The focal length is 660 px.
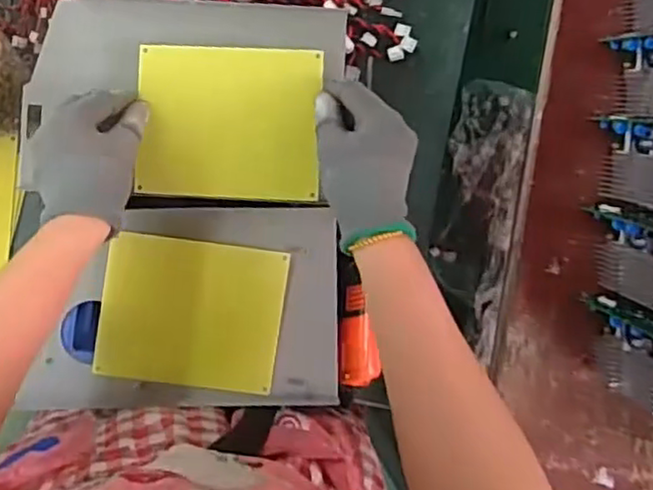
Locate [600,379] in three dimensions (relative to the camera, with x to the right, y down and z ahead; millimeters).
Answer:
(238, 110, 670)

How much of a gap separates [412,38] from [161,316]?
0.35 meters

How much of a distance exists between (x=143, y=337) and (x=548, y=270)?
0.37 meters

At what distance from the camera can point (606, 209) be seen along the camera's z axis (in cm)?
63.2

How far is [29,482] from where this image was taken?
50.1 centimetres

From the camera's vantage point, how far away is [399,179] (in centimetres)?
51.4

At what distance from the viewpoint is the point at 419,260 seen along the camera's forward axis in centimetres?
48.6

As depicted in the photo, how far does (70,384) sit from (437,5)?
0.50 metres

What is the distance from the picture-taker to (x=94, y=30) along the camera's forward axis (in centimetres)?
52.4

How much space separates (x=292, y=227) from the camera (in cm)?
58.6

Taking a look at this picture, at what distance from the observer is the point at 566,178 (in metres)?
0.64

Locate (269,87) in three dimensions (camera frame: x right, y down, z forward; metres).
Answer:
(-0.049, -0.133, 0.536)

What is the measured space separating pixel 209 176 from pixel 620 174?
366mm

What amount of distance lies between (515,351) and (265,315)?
0.23 m

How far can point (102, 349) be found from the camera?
0.57 meters

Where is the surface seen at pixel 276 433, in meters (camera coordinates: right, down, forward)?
(-0.046, 0.147, 0.573)

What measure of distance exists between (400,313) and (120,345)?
0.24m

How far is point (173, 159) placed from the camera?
53.8 centimetres
